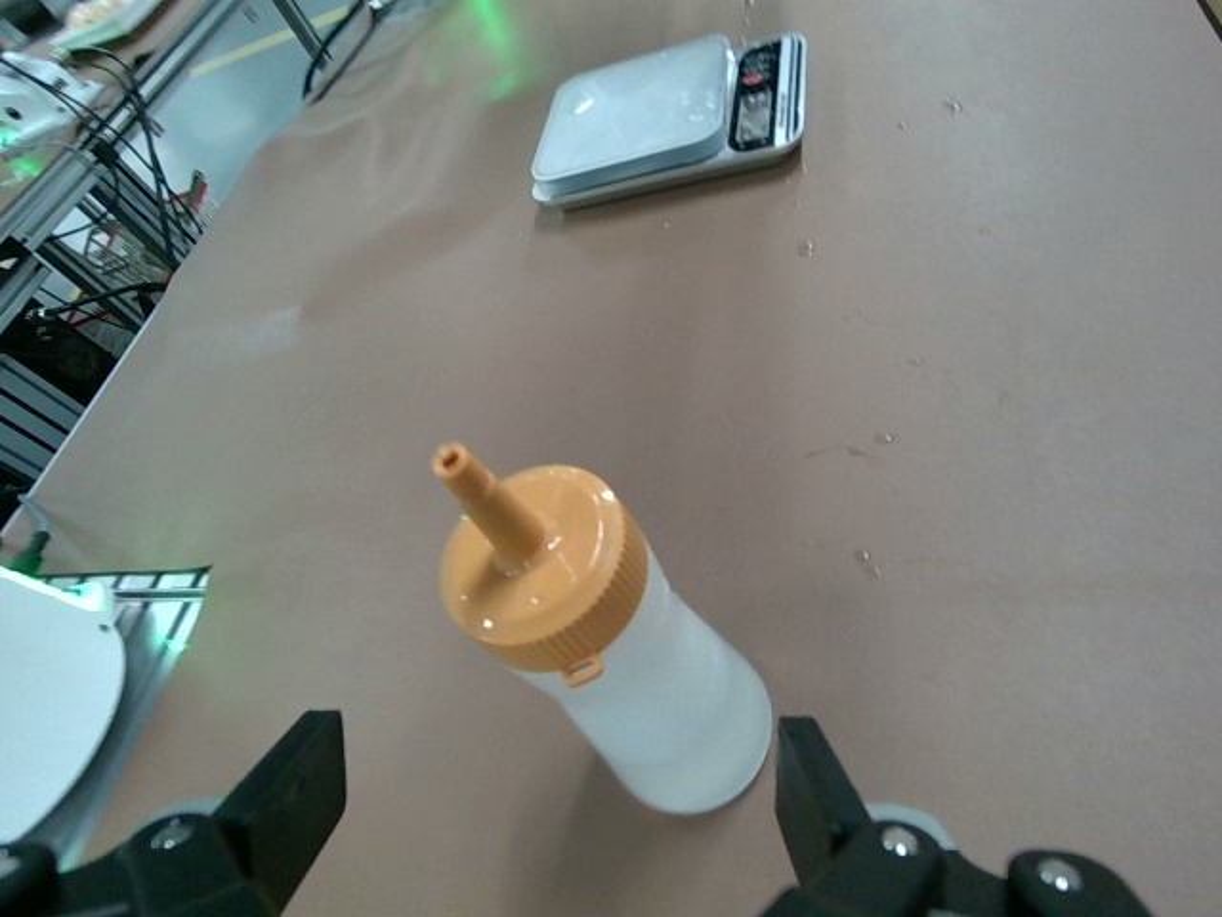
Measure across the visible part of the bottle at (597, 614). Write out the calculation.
True span ≈ 4.6 cm
Edges: (525, 679), (656, 562)
Apparent span = √((656 - 525)² + (679 - 562)²) = 176 px
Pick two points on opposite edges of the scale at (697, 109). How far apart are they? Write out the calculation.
True span ≈ 19.8 cm
Edges: (540, 144), (805, 86)
Apparent span = √((805 - 540)² + (144 - 86)²) = 271 px
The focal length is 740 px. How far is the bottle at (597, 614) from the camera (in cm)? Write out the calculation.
Depth = focal length × true span / apparent span = 740 × 4.6 / 176 = 19.3 cm
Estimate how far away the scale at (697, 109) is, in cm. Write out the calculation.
Depth = focal length × true span / apparent span = 740 × 19.8 / 271 = 54.1 cm
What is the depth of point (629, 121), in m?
0.538
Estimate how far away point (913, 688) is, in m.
0.288
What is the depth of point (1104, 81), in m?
0.442
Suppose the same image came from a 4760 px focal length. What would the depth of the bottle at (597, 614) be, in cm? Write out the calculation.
Depth = focal length × true span / apparent span = 4760 × 4.6 / 176 = 124.4 cm
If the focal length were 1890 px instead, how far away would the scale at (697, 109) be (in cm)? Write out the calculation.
Depth = focal length × true span / apparent span = 1890 × 19.8 / 271 = 138.1 cm
